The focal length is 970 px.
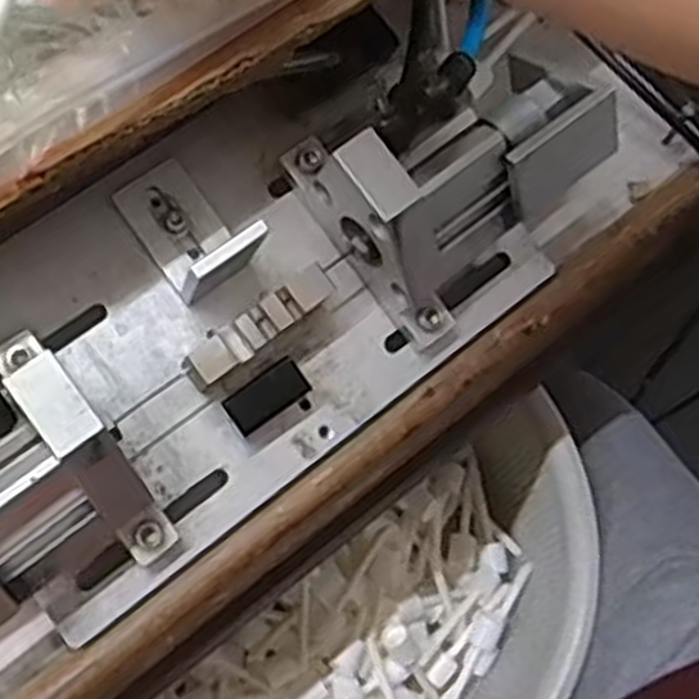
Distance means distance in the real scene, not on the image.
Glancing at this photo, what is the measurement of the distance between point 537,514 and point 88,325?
377 mm

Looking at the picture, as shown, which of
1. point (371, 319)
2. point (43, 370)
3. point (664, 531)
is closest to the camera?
point (43, 370)

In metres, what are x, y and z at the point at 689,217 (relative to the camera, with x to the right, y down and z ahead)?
(0.175, -0.069, 0.512)

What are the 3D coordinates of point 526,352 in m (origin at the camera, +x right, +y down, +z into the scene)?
(0.085, 0.001, 0.479)

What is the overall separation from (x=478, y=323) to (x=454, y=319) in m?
0.013

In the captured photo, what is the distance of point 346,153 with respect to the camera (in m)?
0.386

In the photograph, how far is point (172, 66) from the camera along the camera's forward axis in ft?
1.152

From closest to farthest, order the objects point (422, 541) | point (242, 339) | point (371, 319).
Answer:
point (242, 339) < point (371, 319) < point (422, 541)

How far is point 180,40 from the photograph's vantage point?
0.350m

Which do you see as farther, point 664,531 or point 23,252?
point 664,531

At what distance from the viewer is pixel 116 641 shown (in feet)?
1.349

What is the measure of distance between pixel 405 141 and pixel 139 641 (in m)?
0.240

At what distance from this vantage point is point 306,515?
44.3 centimetres

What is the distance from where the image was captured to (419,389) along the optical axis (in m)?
0.462

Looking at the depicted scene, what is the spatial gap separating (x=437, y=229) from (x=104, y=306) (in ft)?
0.492

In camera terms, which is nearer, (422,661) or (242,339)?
(242,339)

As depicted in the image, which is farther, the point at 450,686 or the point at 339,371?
the point at 450,686

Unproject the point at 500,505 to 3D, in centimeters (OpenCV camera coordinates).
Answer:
(10.8, 11.2, 71.7)

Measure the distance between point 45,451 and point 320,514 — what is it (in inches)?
5.97

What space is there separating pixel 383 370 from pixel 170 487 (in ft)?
0.362

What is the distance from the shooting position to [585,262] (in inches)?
19.28

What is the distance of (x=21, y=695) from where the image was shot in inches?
15.93

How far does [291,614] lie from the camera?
653 millimetres
